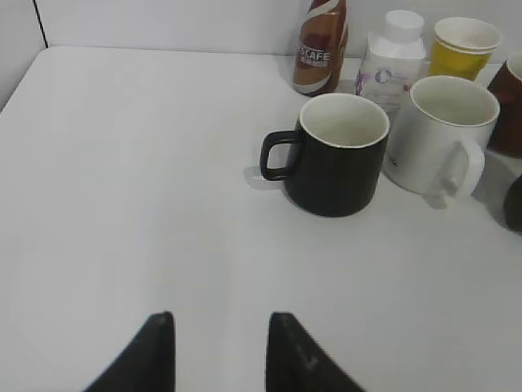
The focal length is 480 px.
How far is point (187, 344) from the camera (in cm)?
37.3
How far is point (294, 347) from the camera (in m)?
0.10
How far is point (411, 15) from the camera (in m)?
0.50
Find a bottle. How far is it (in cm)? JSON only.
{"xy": [324, 28], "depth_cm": 54.7}
